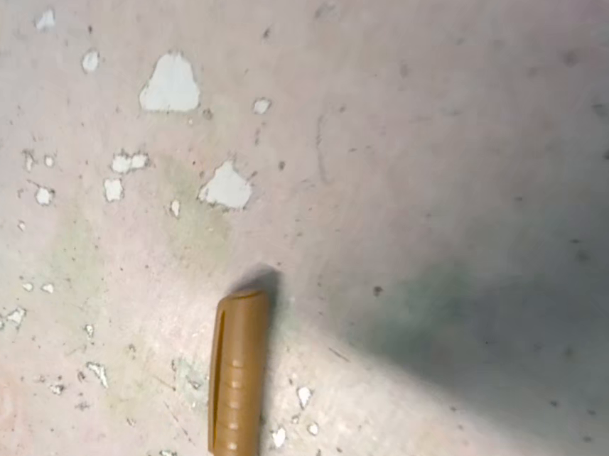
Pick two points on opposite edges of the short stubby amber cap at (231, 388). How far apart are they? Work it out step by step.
Real span: about 1.6 cm
Edges: (210, 387), (262, 391)
Apparent span = sqrt((262 - 210)^2 + (391 - 387)^2) = 52 px
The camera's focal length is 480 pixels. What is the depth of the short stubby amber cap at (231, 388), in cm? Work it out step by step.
Depth = focal length * real span / apparent span = 480 * 1.6 / 52 = 14.8 cm
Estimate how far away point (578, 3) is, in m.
0.111
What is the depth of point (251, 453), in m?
0.145
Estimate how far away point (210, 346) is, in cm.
15.5
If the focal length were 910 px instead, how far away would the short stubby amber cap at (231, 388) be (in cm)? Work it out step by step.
Depth = focal length * real span / apparent span = 910 * 1.6 / 52 = 28.0 cm
